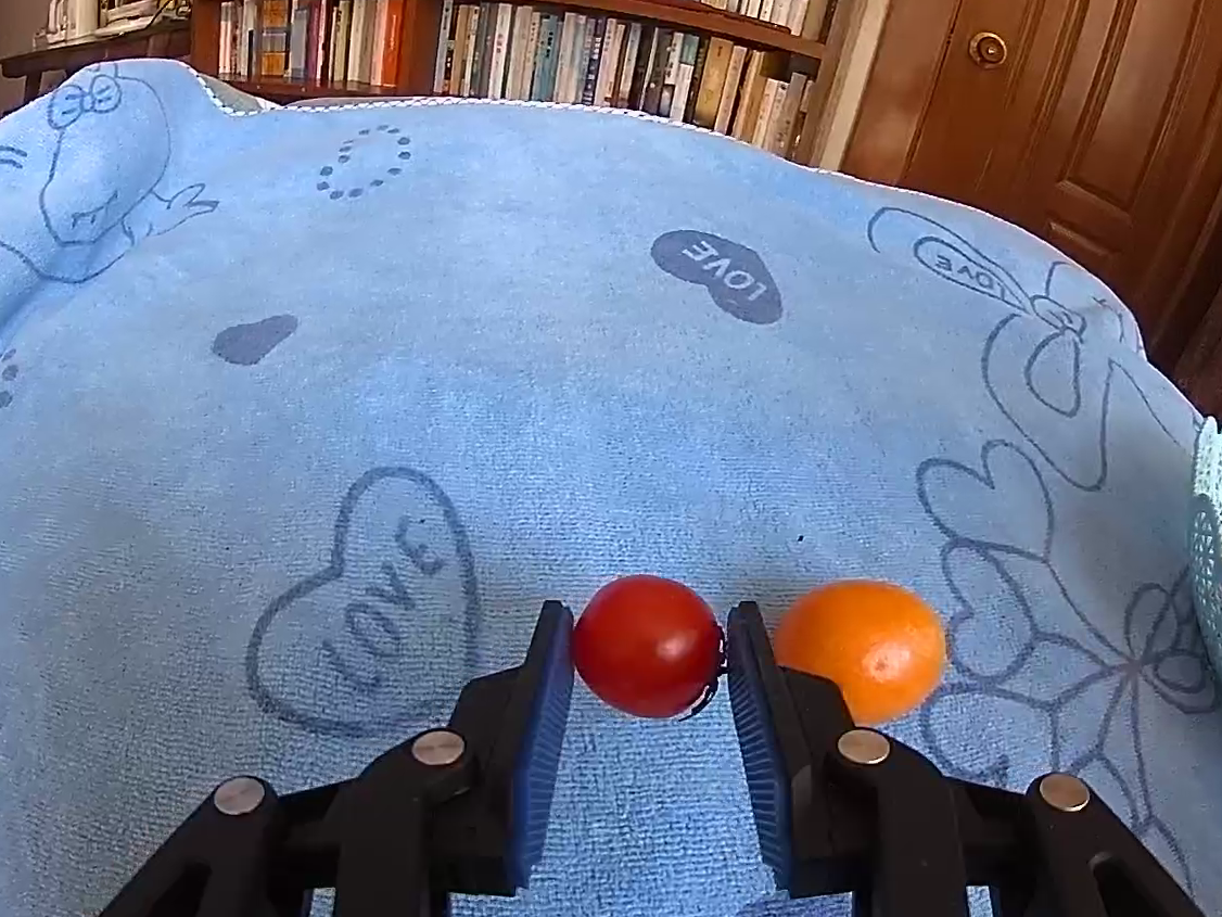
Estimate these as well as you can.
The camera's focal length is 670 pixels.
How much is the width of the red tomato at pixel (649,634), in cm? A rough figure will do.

3 centimetres.

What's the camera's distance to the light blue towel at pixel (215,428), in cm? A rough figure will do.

18 centimetres.

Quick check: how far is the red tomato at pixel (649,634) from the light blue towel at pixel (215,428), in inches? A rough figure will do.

6 inches.

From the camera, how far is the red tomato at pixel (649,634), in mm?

114 millimetres.

